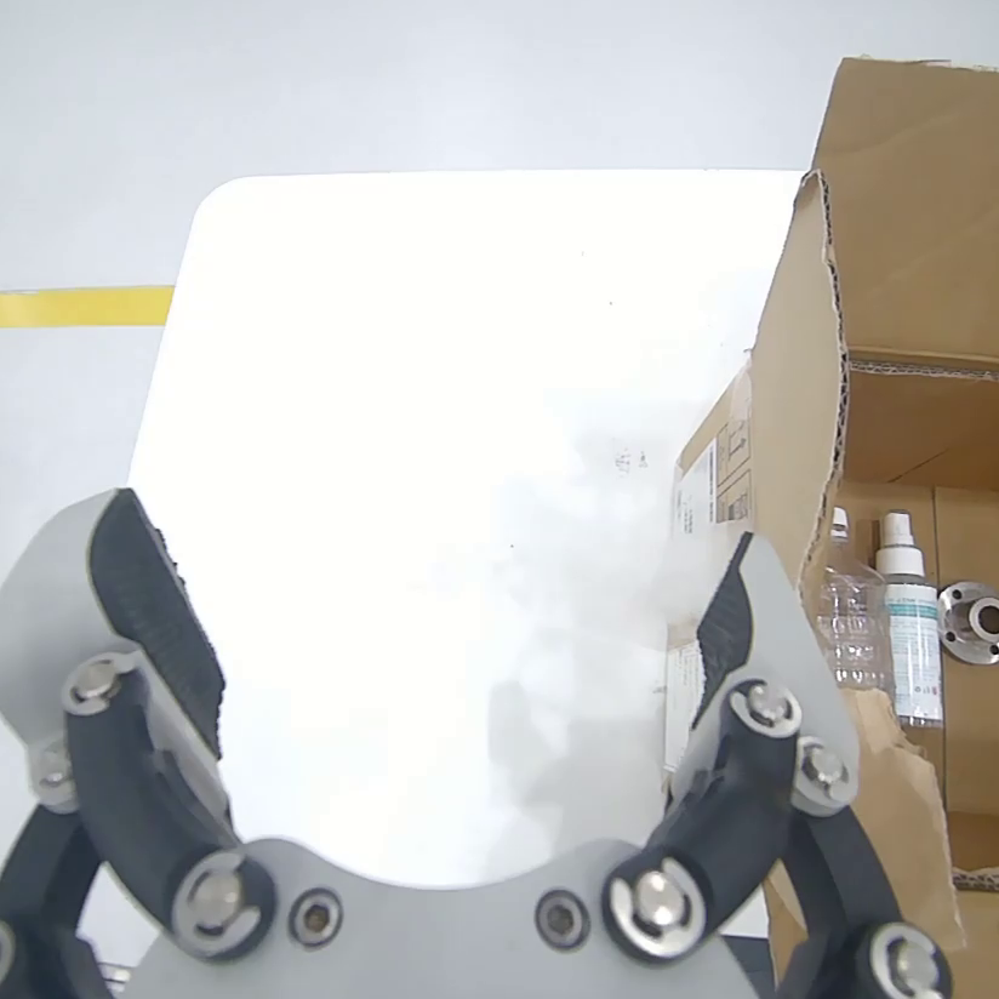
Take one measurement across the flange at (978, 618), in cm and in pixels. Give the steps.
Physical span: about 5.5 cm
Endpoints: (978, 583), (978, 664)
Span in the image = 664 - 583 = 81 px
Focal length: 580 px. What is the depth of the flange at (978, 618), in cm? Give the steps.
Distance = focal length * physical span / span in the image = 580 * 5.5 / 81 = 39.4 cm
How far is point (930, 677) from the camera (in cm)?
34.6
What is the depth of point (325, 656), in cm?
42.5
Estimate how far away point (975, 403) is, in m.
0.29
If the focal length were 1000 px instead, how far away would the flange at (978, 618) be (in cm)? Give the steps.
Distance = focal length * physical span / span in the image = 1000 * 5.5 / 81 = 67.9 cm
